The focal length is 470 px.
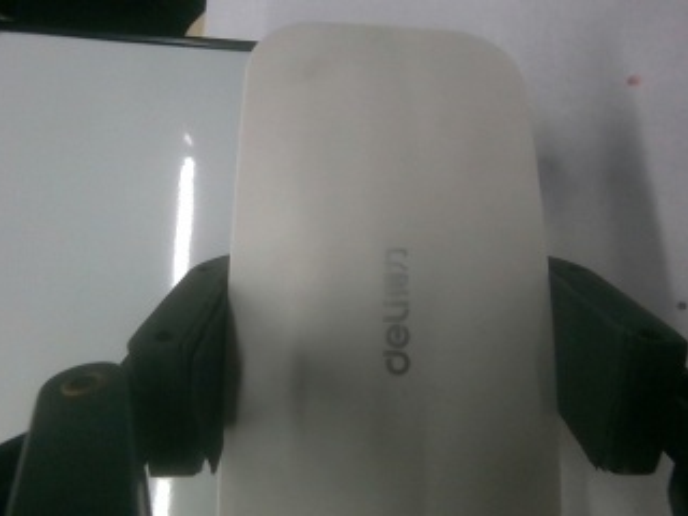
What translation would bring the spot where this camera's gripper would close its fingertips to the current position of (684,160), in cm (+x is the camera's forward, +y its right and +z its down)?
(0.7, 7.9, -3.3)

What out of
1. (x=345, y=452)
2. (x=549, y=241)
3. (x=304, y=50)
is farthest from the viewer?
(x=549, y=241)

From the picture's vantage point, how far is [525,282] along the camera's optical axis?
0.269 feet

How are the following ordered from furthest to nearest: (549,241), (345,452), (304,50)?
1. (549,241)
2. (304,50)
3. (345,452)

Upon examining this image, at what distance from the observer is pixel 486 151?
88 mm

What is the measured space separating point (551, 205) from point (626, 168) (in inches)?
0.86

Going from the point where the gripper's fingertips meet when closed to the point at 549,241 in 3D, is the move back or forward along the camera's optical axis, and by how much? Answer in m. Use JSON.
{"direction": "forward", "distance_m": 0.027}

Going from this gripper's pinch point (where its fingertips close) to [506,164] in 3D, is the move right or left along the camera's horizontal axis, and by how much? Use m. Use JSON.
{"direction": "right", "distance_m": 0.022}

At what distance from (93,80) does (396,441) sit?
108 millimetres

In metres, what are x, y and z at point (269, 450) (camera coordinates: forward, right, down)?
(0.073, -0.012, 0.030)

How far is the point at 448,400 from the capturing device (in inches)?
2.97

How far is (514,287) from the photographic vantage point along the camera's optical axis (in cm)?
8.2

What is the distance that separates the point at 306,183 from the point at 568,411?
0.059 meters

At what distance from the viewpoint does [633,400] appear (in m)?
0.064

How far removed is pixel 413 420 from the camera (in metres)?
0.074

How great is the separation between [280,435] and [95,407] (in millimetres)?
28

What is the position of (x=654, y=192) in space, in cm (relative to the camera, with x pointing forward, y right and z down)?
(12.4, 8.2, -1.7)

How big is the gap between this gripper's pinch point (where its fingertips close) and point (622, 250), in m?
0.069

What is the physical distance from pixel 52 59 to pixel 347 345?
10.0 cm

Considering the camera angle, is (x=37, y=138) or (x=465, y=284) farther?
(x=37, y=138)

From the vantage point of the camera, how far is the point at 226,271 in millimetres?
87

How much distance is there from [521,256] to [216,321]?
0.177 ft

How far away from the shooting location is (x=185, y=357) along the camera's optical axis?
0.211 feet

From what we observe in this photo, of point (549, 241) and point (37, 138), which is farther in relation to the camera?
point (549, 241)

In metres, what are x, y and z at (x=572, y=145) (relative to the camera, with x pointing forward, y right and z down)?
(0.140, 0.069, -0.034)

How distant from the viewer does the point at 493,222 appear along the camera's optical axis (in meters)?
0.084
